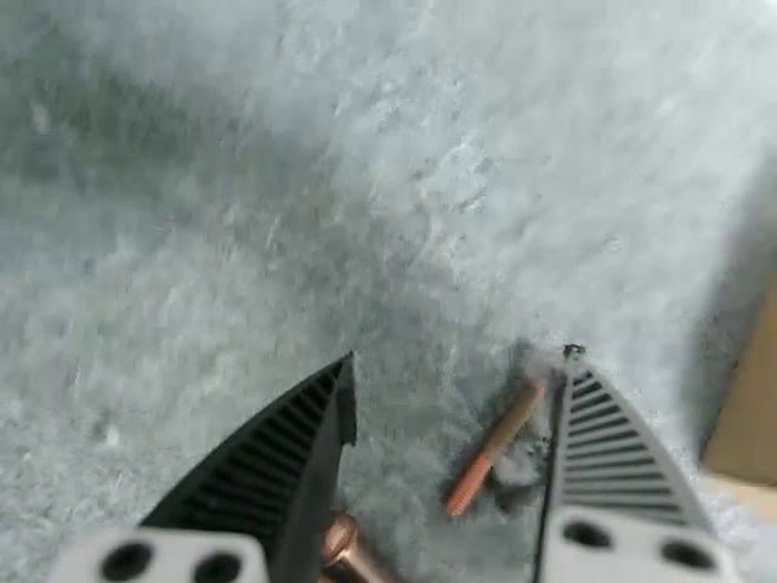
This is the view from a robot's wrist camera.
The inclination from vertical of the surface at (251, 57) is 90°.
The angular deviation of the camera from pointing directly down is 19°.
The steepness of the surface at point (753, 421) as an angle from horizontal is 87°.
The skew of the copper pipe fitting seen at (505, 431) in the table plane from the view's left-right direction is 50°.
